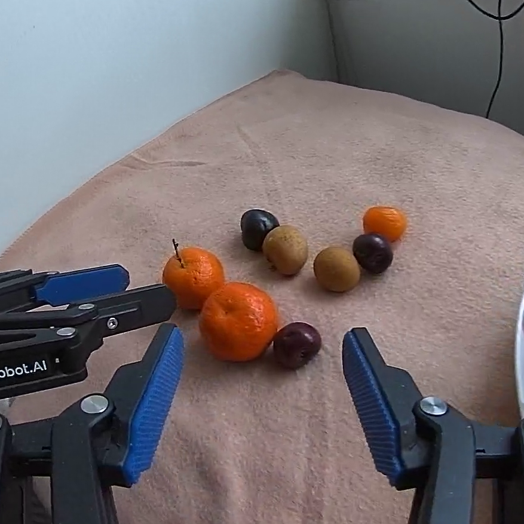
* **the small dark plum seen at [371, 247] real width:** 0.9 in
